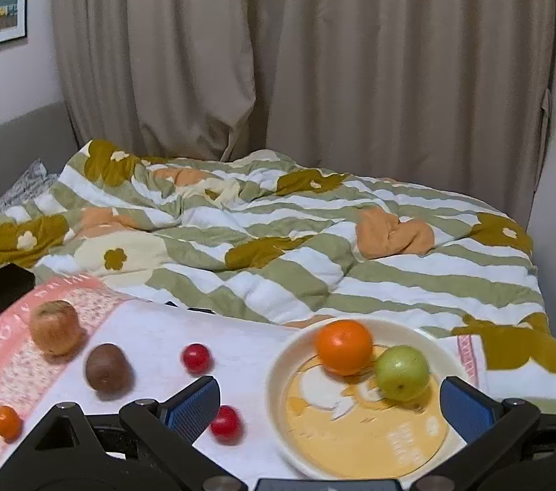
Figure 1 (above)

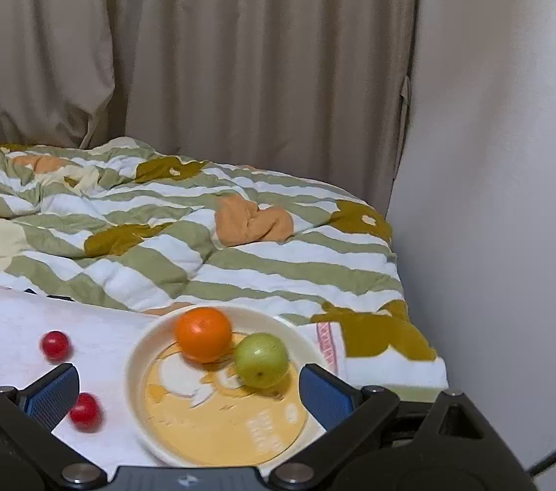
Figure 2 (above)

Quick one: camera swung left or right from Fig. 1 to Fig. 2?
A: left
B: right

B

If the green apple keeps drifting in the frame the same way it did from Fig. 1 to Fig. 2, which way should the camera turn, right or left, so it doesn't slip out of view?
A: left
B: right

A

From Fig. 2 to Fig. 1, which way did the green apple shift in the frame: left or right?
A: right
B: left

A

